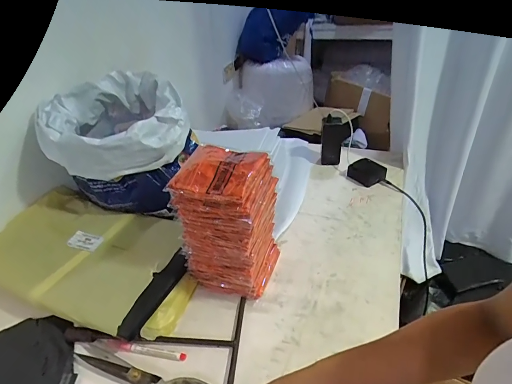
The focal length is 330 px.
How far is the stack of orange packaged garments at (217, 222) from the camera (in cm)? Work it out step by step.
Edges: (224, 148), (225, 292)
Actual size parallel to the image plane ≈ 25.8 cm
Size in pixels = √((225 − 224)² + (292 − 148)²) = 144 px
Distance = focal length × actual size / size in pixels = 330 × 25.8 / 144 = 59.1 cm
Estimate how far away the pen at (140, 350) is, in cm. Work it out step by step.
Edges: (103, 342), (187, 357)
Actual size parallel to the image plane ≈ 13.8 cm
Size in pixels = √((187 − 103)² + (357 − 342)²) = 85 px
Distance = focal length × actual size / size in pixels = 330 × 13.8 / 85 = 53.6 cm
